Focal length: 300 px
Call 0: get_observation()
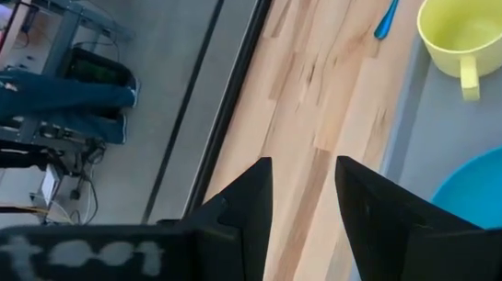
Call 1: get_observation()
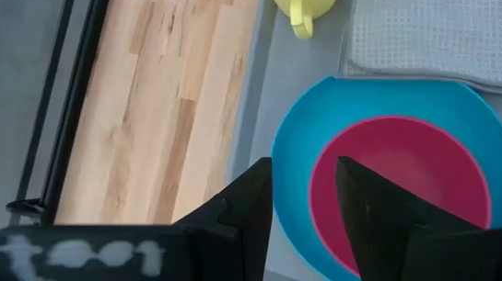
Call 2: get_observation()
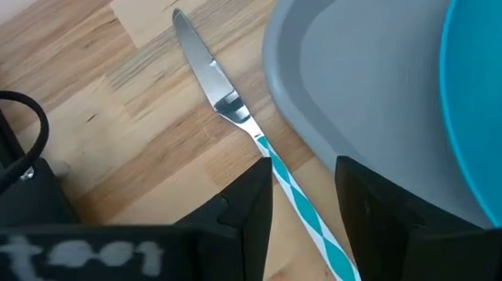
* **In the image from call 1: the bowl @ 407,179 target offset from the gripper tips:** right 12 centimeters, down 11 centimeters and forward 17 centimeters
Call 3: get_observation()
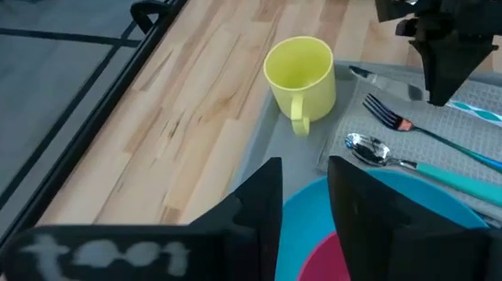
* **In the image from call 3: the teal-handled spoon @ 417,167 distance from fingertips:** 27 centimeters
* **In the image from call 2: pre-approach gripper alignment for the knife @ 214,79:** left 6 centimeters and up 1 centimeter
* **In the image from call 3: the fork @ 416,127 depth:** 36 centimeters
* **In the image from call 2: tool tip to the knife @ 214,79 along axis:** 10 centimeters
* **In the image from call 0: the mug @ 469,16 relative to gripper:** right 21 centimeters, up 5 centimeters and forward 28 centimeters
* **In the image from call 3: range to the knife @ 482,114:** 35 centimeters
